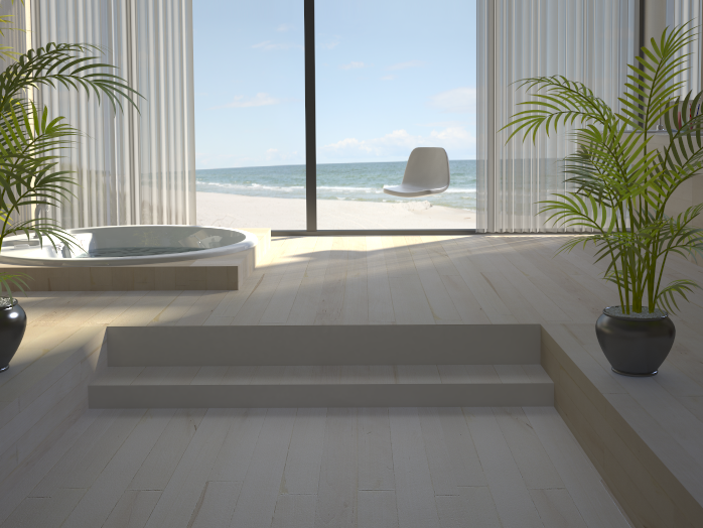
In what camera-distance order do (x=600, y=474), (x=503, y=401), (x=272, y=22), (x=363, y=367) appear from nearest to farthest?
(x=600, y=474)
(x=503, y=401)
(x=363, y=367)
(x=272, y=22)

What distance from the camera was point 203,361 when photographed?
3834mm

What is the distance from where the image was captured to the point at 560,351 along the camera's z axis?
11.2ft

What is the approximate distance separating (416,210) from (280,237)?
1047cm

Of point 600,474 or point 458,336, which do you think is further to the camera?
point 458,336

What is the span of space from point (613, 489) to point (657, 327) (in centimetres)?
54

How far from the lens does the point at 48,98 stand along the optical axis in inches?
258

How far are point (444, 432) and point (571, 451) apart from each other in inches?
17.9

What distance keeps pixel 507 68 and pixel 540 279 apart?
2249mm

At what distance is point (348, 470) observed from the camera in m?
2.95

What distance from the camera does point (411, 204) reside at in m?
17.0

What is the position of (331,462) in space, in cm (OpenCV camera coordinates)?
(-6, 65, 302)

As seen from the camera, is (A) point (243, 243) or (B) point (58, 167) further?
(B) point (58, 167)

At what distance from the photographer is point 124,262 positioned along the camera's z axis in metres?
4.64

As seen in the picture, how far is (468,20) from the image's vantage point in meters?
16.3

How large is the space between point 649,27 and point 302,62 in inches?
427

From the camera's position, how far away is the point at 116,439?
10.6 feet

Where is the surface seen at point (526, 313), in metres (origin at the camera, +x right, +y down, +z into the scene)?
(0.78, 0.22, 4.00)

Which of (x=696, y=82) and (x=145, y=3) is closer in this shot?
(x=696, y=82)

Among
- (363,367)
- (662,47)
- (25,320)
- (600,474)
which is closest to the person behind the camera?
(662,47)

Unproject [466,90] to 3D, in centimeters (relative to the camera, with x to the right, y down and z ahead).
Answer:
(217, -326, 1651)

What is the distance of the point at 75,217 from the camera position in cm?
664

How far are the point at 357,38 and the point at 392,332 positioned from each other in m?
13.5
